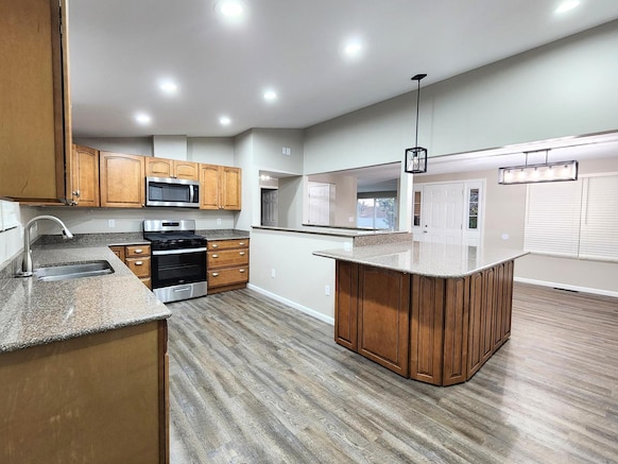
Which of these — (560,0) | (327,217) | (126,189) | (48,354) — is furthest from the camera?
(327,217)

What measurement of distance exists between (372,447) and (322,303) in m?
2.01

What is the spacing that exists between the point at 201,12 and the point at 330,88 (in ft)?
5.68

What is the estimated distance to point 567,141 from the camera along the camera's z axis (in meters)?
2.95

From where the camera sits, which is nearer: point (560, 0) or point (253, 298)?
point (560, 0)

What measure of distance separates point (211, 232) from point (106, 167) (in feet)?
5.95

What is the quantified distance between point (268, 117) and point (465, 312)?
3557mm

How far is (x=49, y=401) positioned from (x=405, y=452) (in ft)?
5.50

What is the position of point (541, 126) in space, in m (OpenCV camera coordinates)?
(2.19, -0.99, 2.65)

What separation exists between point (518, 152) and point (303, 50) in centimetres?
330

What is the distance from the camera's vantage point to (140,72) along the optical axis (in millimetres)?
2682

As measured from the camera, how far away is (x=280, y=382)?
7.42 ft

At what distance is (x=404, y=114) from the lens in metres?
3.68

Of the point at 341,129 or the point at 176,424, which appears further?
the point at 341,129

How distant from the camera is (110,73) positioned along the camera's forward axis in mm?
2670

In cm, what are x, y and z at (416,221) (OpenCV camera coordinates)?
(273, -27, 721)

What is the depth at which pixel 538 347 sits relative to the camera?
114 inches

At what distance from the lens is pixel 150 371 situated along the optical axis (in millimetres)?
1259

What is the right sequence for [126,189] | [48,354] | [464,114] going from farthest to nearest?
[126,189] > [464,114] > [48,354]

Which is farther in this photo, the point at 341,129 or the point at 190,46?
the point at 341,129

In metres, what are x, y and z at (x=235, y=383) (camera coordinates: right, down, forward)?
(-0.56, 1.17, 2.25)

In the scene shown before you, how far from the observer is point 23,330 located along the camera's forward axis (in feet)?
3.45

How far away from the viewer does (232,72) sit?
2.80 metres
